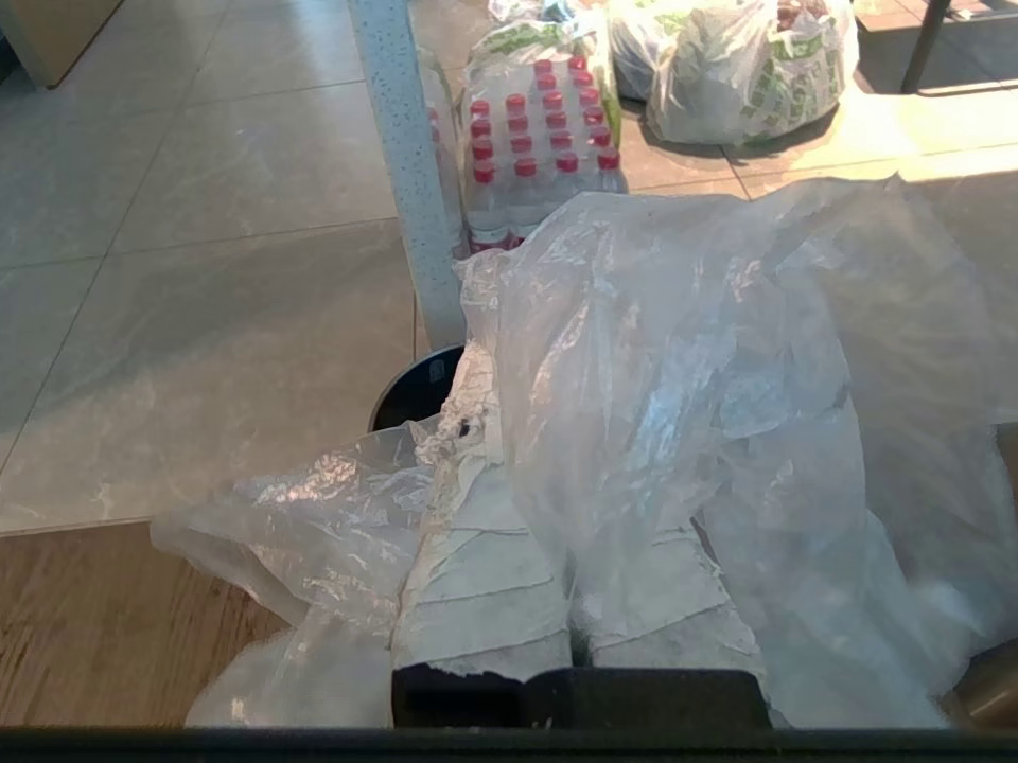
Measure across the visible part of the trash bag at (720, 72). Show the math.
True span: about 42.8 cm
Edges: (628, 72), (852, 72)
Apparent span = 852 - 628 = 224 px
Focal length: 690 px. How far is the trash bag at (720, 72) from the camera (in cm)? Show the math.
Depth = focal length * true span / apparent span = 690 * 42.8 / 224 = 131.8 cm
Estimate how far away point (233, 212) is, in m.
1.38
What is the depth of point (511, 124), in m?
1.12
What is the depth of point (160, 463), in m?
0.97
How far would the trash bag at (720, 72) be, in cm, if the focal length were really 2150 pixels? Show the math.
Depth = focal length * true span / apparent span = 2150 * 42.8 / 224 = 410.8 cm
